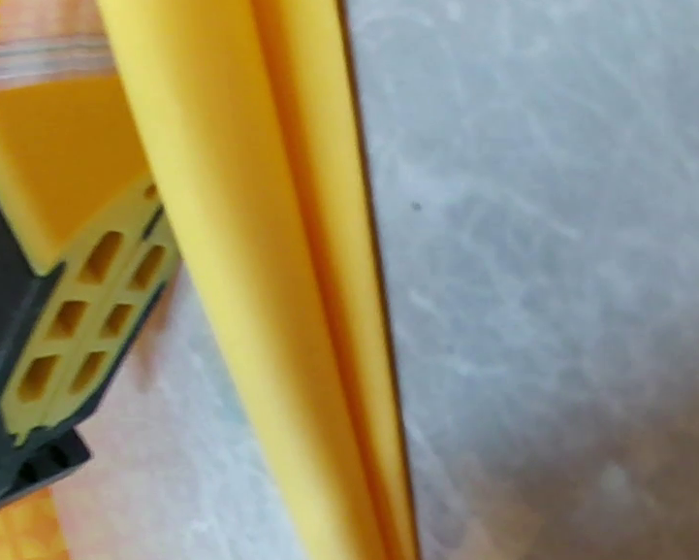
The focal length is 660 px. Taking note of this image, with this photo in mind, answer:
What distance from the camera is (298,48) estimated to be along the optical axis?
76 mm

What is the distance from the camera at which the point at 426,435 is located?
74 millimetres

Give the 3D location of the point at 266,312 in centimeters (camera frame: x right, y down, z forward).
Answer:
(-1.0, 0.4, 7.6)

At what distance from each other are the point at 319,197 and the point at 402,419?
28 mm

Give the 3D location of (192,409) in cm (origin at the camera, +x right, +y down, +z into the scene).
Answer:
(-3.6, 2.9, 14.3)

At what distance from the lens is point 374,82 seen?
0.240 feet

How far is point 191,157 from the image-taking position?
0.074 m

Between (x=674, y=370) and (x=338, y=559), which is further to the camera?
(x=338, y=559)

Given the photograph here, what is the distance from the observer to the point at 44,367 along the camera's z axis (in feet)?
0.335

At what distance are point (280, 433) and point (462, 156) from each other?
4.1 cm

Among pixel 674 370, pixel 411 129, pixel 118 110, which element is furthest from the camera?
pixel 118 110

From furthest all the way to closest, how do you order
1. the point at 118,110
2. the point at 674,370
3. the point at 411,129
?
the point at 118,110 → the point at 411,129 → the point at 674,370

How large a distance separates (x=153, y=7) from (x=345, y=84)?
2.5 centimetres

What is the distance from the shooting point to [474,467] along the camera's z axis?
6.7 centimetres

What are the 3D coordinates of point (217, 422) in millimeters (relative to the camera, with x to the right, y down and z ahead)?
(-27, 29, 130)

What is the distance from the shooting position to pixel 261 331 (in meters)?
0.077

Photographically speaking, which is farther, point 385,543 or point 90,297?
point 90,297

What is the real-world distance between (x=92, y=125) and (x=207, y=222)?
0.037m

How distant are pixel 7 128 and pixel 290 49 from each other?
0.047 metres

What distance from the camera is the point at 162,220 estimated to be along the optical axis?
0.370ft

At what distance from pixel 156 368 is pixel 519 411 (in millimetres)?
121

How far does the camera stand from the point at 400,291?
7.4 cm
